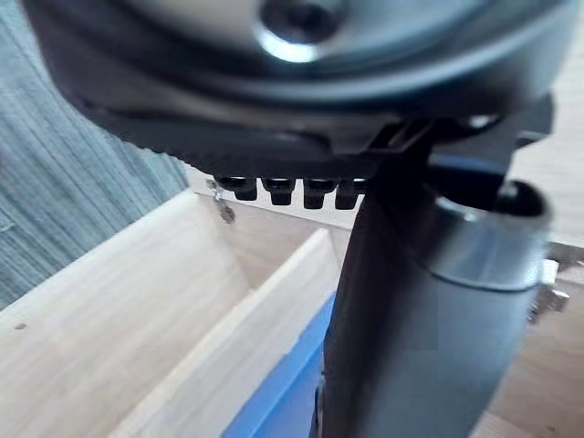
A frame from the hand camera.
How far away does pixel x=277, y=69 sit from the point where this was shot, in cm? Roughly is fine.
Roughly 4 cm

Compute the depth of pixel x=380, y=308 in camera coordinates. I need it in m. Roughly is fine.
Roughly 0.06 m

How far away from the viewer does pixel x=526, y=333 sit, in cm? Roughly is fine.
Roughly 32 cm

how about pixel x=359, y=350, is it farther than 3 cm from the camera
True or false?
True

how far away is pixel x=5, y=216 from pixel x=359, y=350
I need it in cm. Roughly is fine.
Roughly 69 cm

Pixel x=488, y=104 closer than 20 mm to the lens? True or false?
False

